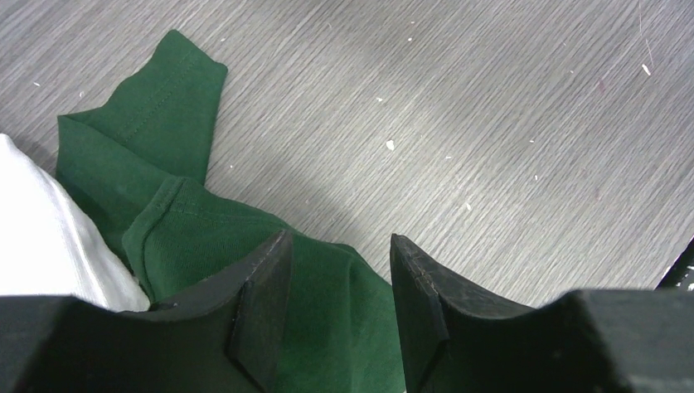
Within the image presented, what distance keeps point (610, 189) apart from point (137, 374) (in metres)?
0.28

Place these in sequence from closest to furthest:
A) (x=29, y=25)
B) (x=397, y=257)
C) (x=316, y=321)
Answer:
1. (x=397, y=257)
2. (x=316, y=321)
3. (x=29, y=25)

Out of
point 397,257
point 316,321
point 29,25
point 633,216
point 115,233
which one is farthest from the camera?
point 633,216

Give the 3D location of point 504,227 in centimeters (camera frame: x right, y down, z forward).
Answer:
(9.9, 1.9, 22.4)

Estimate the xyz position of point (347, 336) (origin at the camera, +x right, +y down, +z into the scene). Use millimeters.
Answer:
(0, 62, 159)

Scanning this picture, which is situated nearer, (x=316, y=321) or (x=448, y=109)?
(x=316, y=321)

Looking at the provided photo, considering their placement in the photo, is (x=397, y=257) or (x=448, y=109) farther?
(x=448, y=109)

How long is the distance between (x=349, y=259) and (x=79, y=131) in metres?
0.16

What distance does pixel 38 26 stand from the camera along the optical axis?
205mm

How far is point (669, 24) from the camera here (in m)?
0.25

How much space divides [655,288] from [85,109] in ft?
1.21

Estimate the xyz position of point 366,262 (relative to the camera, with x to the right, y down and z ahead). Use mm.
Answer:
(11, 38, 206)

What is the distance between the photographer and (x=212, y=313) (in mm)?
64

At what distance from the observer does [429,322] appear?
0.261 feet

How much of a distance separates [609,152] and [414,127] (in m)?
0.13

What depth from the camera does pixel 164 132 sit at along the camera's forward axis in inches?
7.89

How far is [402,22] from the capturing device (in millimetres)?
228

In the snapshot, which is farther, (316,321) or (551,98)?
(551,98)

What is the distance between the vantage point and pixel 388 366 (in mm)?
195

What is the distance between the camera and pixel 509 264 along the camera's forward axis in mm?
223

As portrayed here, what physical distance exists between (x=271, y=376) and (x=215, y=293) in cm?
4.4

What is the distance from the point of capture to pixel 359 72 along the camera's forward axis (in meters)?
0.22

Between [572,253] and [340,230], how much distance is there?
14.9 centimetres
